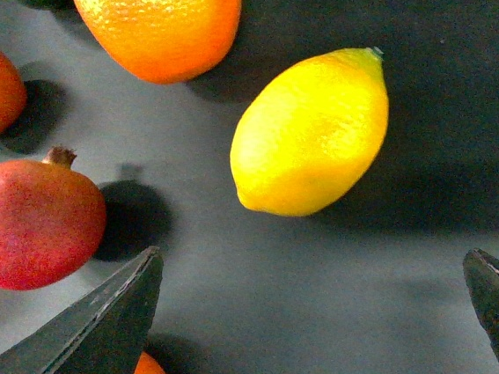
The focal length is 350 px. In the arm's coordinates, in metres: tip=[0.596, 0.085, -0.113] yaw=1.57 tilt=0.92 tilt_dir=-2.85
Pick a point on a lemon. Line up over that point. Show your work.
Lemon: at (310, 133)
Spot straight below the gripper: (355, 281)
Error right in the picture ≈ -0.006 m
Error up in the picture ≈ 0.053 m
Picture right, in the arm's axes = (cos(yaw), sin(yaw)) = (cos(1.57), sin(1.57)) = (0.001, 1.000)
Picture up, in the arm's axes = (-sin(yaw), cos(yaw)) = (-1.000, 0.001)
Move = error right * picture right + error up * picture up = -0.006 * (0.001, 1.000) + 0.053 * (-1.000, 0.001) = (-0.053, -0.006) m
Target = tip + move = (0.596, 0.085) + (-0.053, -0.006) = (0.543, 0.079) m
Distance to move = sqrt((-0.053)^2 + (-0.006)^2) = 0.053 m
Lined up before moving (within 0.02 m)? 0.053 >= 0.02, so no
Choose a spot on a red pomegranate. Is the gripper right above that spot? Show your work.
Red pomegranate: at (47, 226)
Spot straight below the gripper: (355, 281)
Error right in the picture ≈ -0.157 m
Error up in the picture ≈ 0.027 m
Picture right, in the arm's axes = (cos(yaw), sin(yaw)) = (cos(1.57), sin(1.57)) = (0.001, 1.000)
Picture up, in the arm's axes = (-sin(yaw), cos(yaw)) = (-1.000, 0.001)
Move = error right * picture right + error up * picture up = -0.157 * (0.001, 1.000) + 0.027 * (-1.000, 0.001) = (-0.027, -0.157) m
Target = tip + move = (0.596, 0.085) + (-0.027, -0.157) = (0.569, -0.072) m
Distance to move = sqrt((-0.027)^2 + (-0.157)^2) = 0.159 m
Lined up (within 0.02 m)? 0.159 >= 0.02, so no
